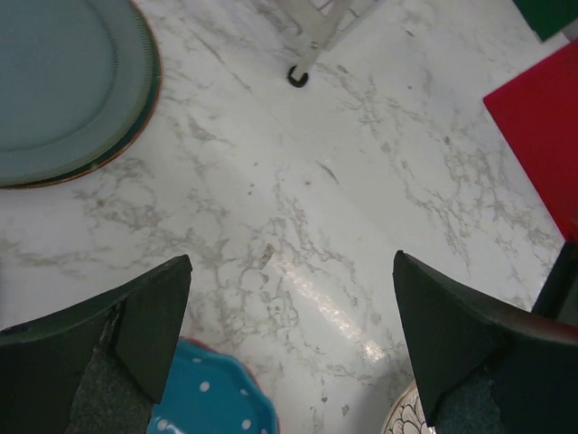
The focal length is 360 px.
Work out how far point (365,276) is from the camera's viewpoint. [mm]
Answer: 377 millimetres.
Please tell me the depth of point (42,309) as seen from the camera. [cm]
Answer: 27.5 centimetres.
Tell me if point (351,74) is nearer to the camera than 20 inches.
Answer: Yep.
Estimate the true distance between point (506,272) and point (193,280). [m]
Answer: 0.382 metres.
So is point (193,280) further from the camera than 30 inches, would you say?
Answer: Nope.
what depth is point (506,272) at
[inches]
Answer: 17.6 inches.
